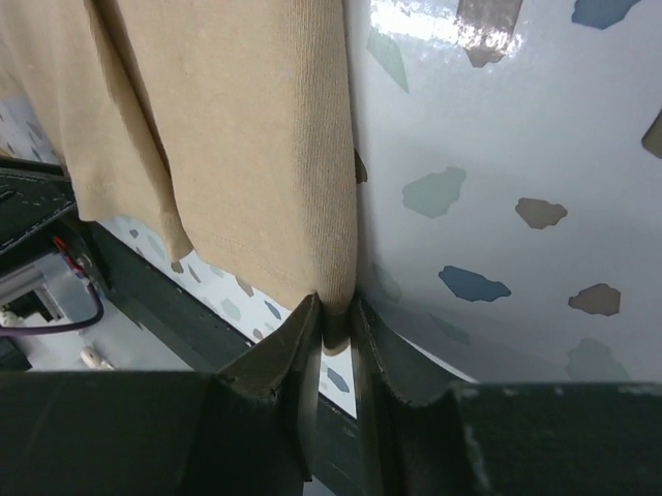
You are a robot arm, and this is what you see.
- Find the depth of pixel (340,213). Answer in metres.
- 0.118 m.
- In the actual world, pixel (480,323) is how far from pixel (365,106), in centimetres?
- They're about 6.9 cm apart.
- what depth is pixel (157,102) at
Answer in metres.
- 0.149 m.
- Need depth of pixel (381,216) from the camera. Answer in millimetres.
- Roughly 119 mm from the viewpoint.
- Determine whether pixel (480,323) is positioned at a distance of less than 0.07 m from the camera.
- no
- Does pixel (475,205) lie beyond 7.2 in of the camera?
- no
